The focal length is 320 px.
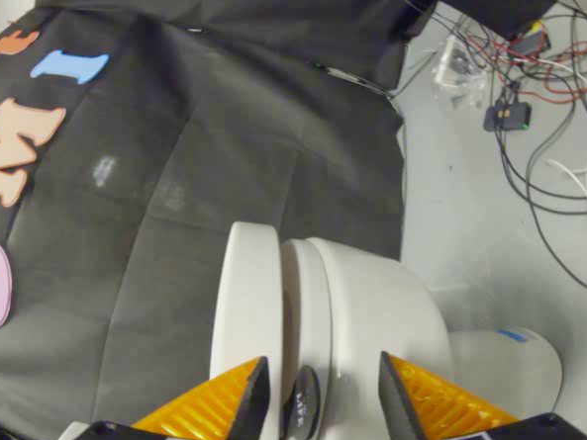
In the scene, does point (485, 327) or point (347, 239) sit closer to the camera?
point (485, 327)

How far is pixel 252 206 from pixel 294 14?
2.779 ft

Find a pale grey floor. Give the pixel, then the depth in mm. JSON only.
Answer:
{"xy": [478, 231], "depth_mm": 536}

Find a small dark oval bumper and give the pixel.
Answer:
[302,402]

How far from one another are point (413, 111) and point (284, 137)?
41.5 cm

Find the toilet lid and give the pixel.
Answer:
[246, 291]

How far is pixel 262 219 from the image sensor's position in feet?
2.51

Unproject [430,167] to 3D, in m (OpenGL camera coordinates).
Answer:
(0.345, 0.158, -0.767)

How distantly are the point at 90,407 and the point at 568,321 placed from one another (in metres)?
0.90

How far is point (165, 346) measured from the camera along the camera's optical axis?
0.60 meters

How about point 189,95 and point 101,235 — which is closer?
point 101,235

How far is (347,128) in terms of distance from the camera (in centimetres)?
93.3

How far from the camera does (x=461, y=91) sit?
0.65 metres

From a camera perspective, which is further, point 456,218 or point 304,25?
point 304,25

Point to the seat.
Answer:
[305,301]

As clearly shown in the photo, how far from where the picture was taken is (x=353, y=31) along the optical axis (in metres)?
1.01

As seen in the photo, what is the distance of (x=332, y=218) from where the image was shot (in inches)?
31.60

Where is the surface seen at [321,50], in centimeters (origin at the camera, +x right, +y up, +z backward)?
(8.5, 72.2, -104.8)

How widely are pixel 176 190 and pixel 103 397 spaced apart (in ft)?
1.91

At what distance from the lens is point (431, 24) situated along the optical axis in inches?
33.06

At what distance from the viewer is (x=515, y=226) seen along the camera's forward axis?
0.44 meters
